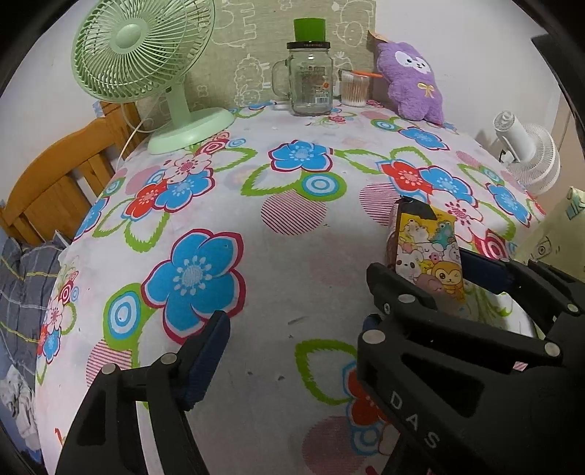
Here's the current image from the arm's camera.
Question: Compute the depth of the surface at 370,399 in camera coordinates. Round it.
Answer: 10 centimeters.

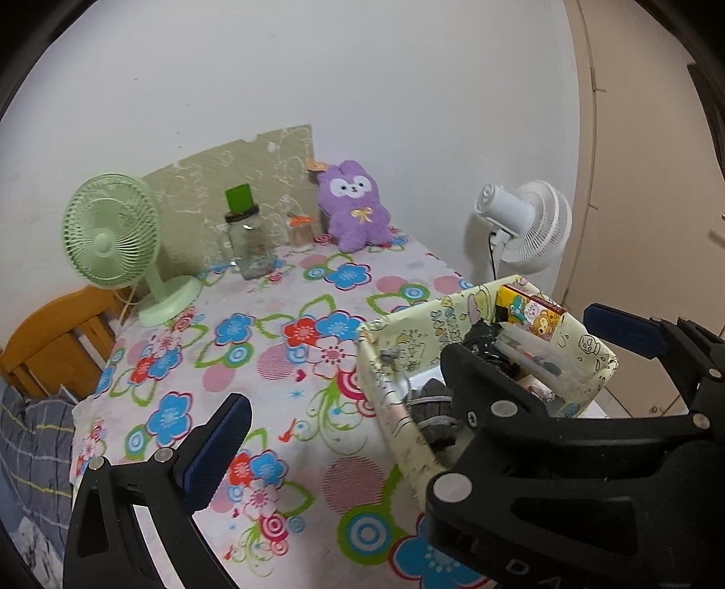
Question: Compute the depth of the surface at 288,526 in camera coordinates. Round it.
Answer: 19 centimeters.

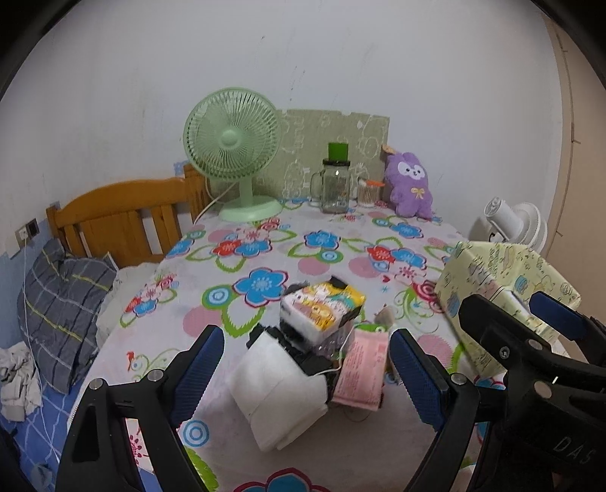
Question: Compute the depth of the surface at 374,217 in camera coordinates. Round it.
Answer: 58 centimeters.

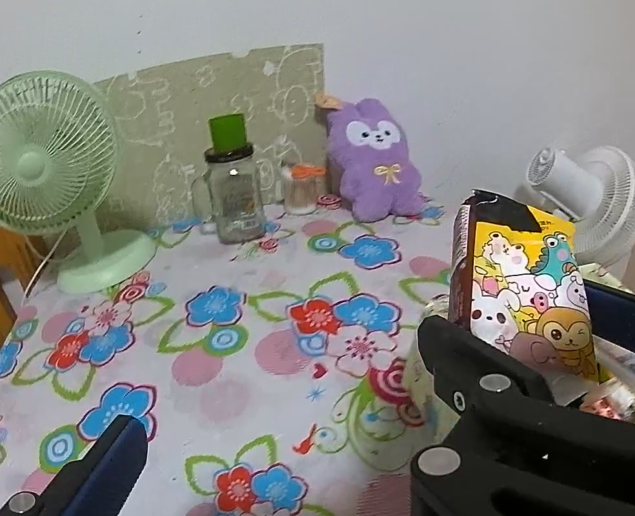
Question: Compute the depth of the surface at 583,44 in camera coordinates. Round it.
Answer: 70 centimeters.

